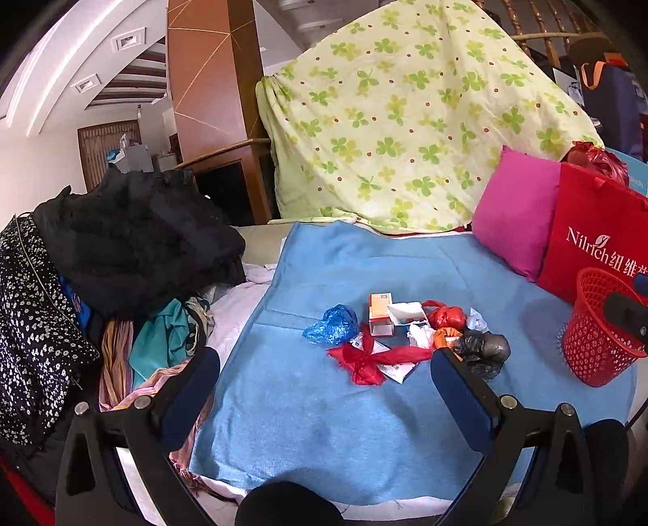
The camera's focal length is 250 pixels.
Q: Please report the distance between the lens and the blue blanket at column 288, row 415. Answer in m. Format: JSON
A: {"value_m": 0.347}
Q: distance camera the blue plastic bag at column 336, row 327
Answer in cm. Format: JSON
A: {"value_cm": 41.9}
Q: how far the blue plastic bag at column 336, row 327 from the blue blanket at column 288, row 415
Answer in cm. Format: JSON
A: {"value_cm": 16.8}
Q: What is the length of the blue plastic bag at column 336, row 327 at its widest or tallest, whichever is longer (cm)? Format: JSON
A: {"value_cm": 9.2}
